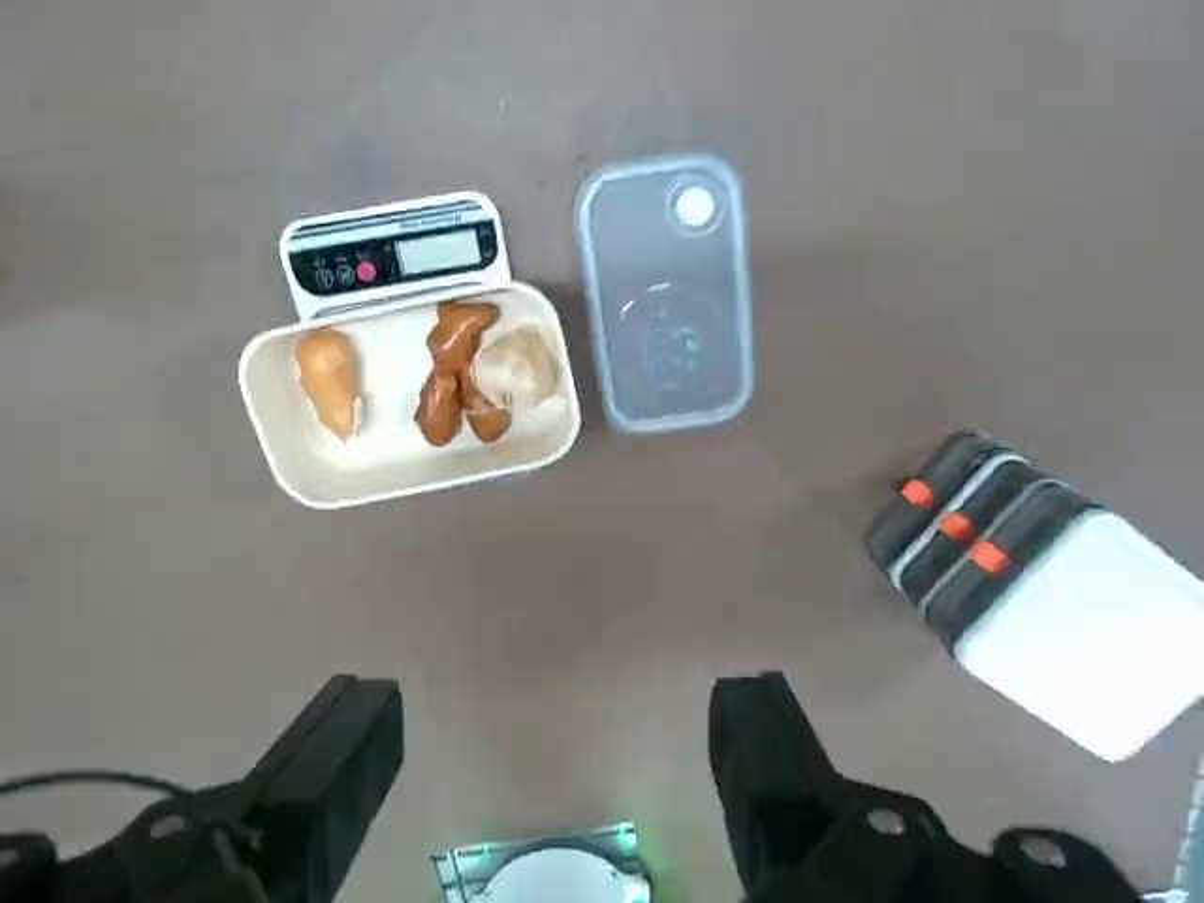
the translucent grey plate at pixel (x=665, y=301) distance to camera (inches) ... 20.7
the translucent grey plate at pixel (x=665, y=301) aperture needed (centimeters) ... 11.7
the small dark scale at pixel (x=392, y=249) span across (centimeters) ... 6.2
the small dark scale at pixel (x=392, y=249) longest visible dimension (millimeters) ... 149
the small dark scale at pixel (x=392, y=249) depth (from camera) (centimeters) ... 48.7
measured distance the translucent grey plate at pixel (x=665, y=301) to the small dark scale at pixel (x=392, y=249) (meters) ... 0.192
